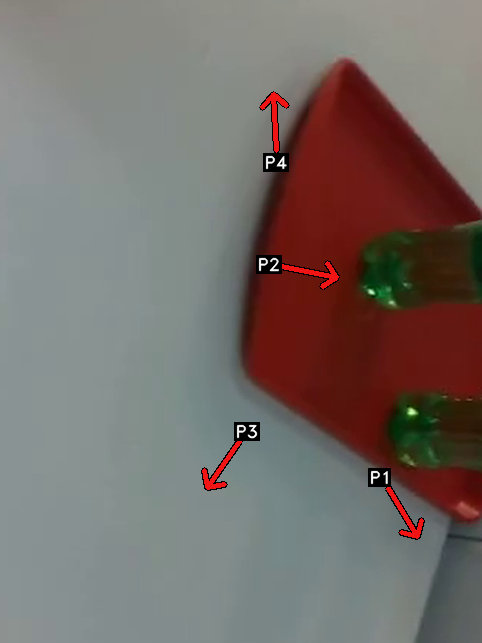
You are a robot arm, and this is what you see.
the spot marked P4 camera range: 63.4cm.
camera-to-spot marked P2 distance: 68.3cm.
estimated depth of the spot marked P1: 76.4cm.
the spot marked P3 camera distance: 57.8cm.
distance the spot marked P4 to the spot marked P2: 14.2cm.
